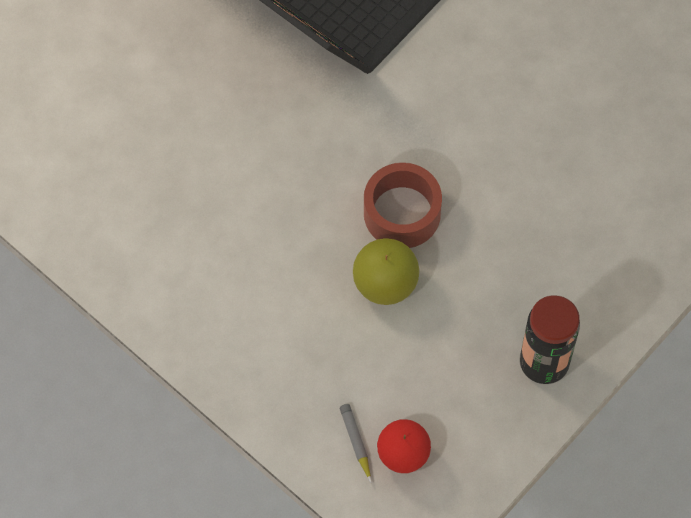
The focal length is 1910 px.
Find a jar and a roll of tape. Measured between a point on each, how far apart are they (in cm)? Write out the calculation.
Jar: pixel (549, 339), depth ≈ 223.9 cm
Roll of tape: pixel (404, 180), depth ≈ 246.5 cm
Offset across the image ≈ 25.6 cm
Depth offset = 246.5 - 223.9 = 22.6 cm
Distance = √(offset across the image² + depth offset²) = √(25.6² + 22.6²) = 34.1 cm
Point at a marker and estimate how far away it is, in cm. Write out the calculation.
Position in the image: (355, 438)
Opposite edges: (343, 404), (370, 482)
Apparent size = √((370 - 343)² + (482 - 404)²) = 83 px
Physical size ≈ 10.2 cm
Depth = focal length · physical size / apparent size = 1910 · 10.2 / 83 = 234.7 cm
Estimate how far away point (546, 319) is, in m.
2.247
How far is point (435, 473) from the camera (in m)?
2.327
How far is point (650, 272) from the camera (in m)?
2.432
